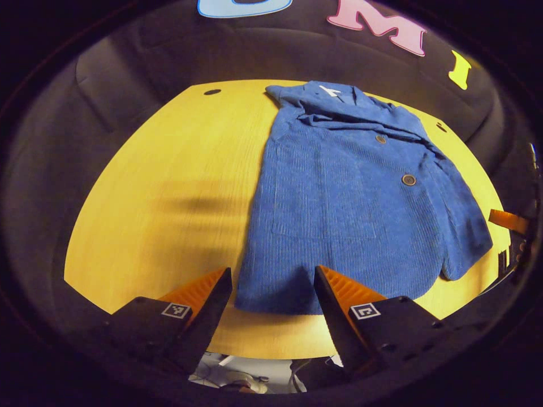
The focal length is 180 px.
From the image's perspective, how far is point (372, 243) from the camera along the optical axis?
16.2cm

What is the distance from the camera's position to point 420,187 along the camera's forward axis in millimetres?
191

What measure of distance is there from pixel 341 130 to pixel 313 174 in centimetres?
12.9

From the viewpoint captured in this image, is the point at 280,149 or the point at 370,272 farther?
the point at 280,149

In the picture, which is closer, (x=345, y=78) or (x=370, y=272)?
(x=370, y=272)

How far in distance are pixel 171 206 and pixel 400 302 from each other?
0.788 ft

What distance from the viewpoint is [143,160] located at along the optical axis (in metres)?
0.248

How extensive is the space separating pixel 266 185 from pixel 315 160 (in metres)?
0.078

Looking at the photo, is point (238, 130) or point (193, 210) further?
point (238, 130)

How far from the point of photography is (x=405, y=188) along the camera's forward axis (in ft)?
0.656

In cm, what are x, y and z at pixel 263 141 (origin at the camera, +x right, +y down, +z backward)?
(-1.1, -10.5, -25.6)

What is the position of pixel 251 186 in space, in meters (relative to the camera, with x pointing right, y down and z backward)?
(-0.024, -0.022, -0.211)

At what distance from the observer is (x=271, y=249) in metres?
0.161

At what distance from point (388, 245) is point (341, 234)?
0.190ft

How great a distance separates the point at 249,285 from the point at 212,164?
0.588ft

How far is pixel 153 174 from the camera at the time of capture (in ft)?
0.749

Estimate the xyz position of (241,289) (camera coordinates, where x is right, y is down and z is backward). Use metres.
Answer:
(-0.026, 0.086, -0.141)

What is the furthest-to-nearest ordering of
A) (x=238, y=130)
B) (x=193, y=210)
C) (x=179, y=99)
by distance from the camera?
(x=179, y=99) → (x=238, y=130) → (x=193, y=210)

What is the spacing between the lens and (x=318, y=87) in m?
0.373

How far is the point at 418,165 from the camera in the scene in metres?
0.222

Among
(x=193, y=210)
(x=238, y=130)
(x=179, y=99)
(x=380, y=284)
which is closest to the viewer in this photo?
(x=380, y=284)

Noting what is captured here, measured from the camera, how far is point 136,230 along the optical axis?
0.180 metres

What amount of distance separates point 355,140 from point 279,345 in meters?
0.314
